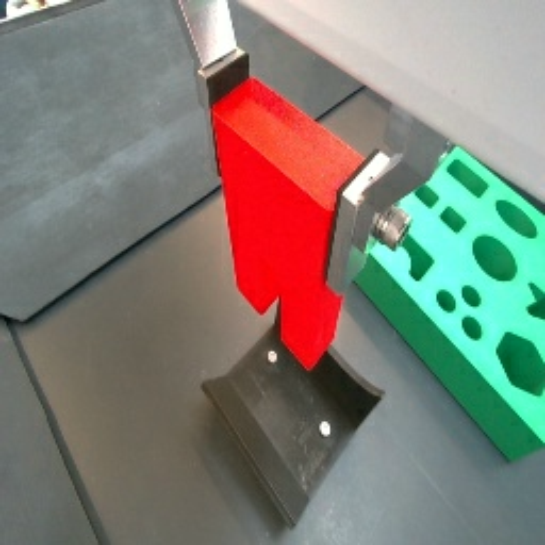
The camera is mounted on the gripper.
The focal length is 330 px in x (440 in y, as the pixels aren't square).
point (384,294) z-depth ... 0.384 m.
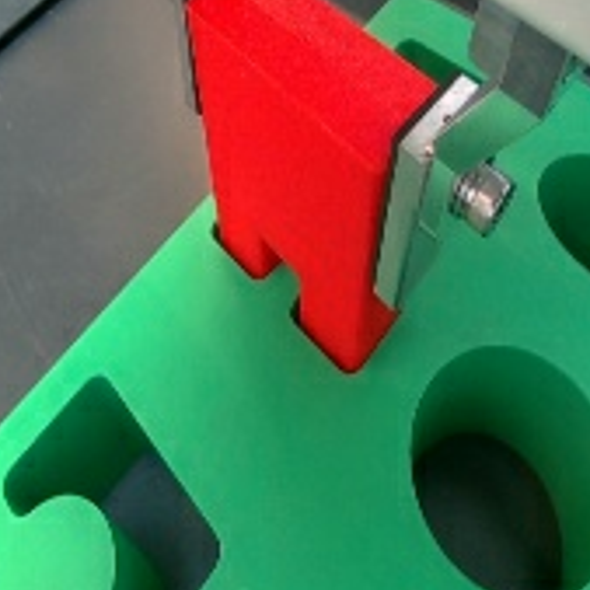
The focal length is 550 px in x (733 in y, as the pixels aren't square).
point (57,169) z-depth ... 0.281 m.
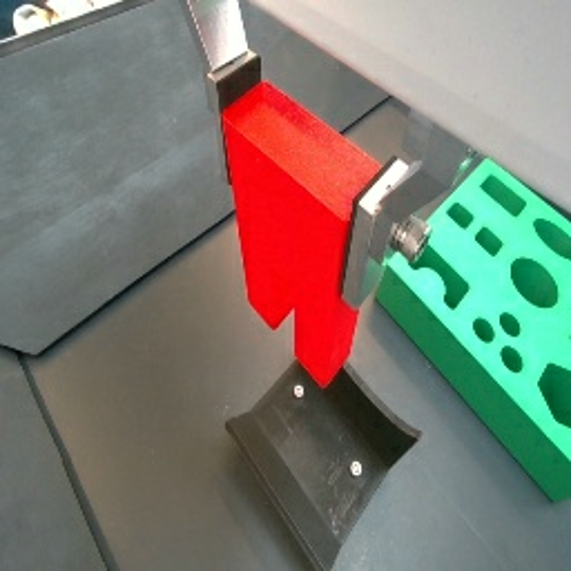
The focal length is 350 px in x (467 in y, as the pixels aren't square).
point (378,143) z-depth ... 0.545 m.
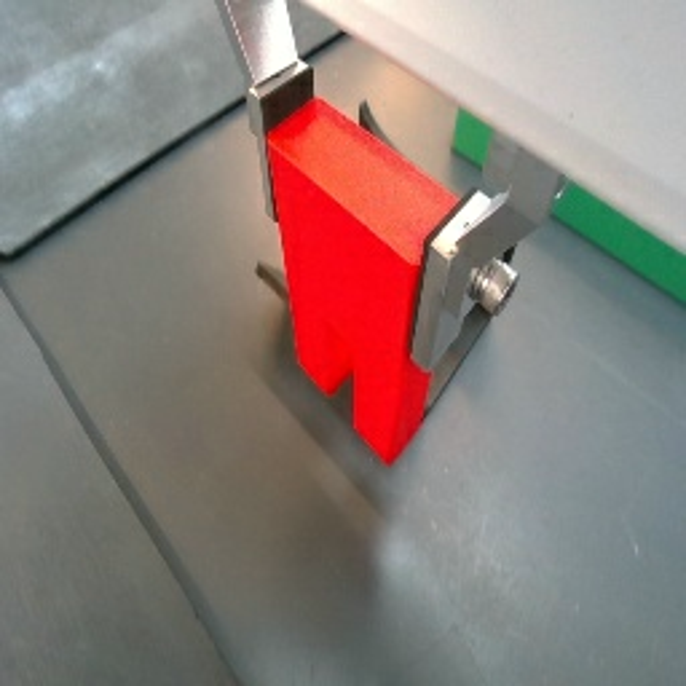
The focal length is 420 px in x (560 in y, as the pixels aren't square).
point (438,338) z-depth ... 0.124 m.
